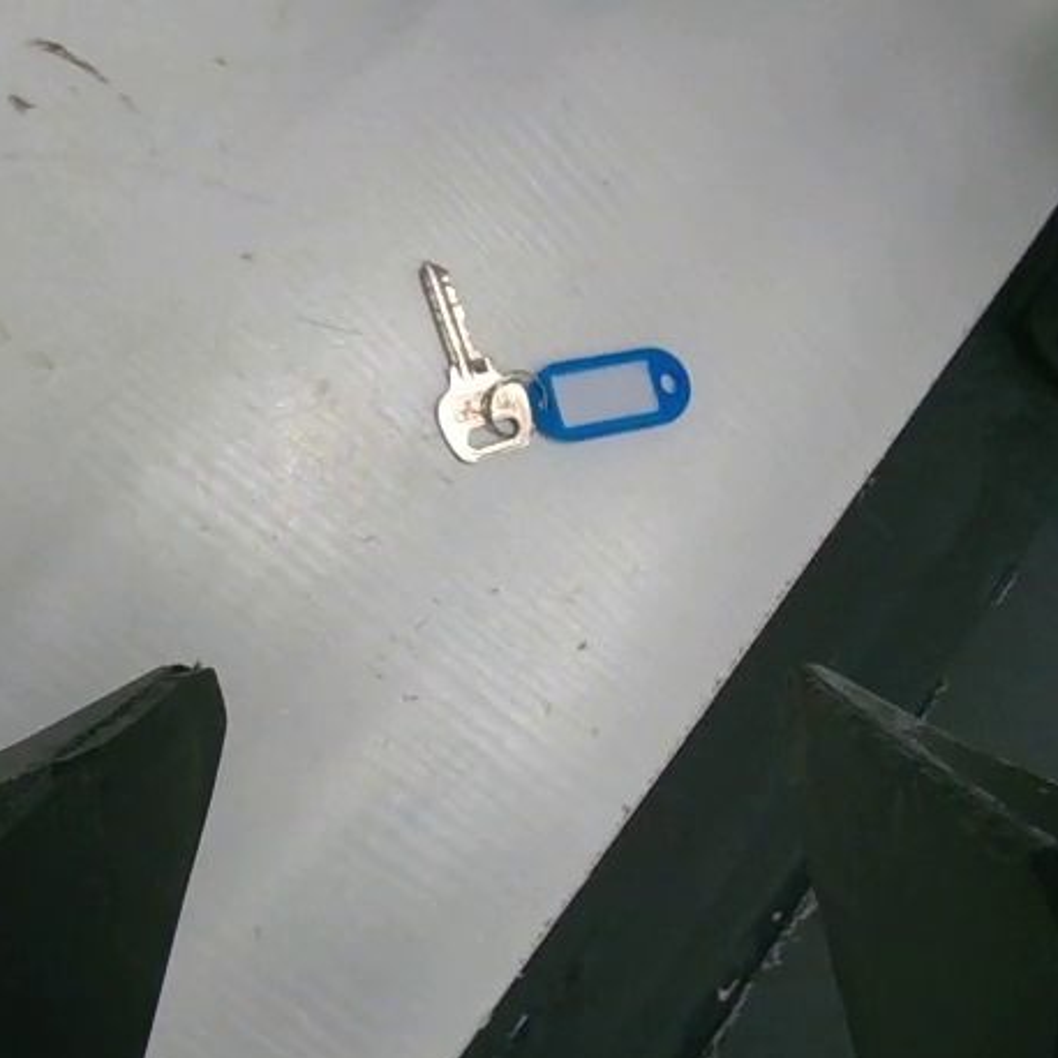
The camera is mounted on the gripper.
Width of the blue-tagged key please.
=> Probably around 0.8 inches.
